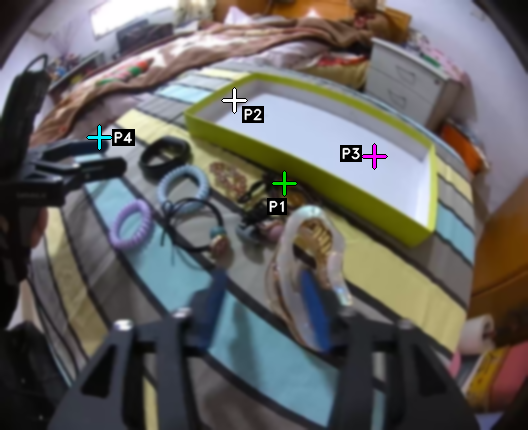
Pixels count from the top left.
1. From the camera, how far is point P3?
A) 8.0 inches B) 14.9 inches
A
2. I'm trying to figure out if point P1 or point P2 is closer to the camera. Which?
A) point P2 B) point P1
B
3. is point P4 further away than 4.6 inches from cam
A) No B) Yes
B
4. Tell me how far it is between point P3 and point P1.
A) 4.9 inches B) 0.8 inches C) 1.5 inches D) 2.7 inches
A
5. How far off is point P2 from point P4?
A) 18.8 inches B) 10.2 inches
B
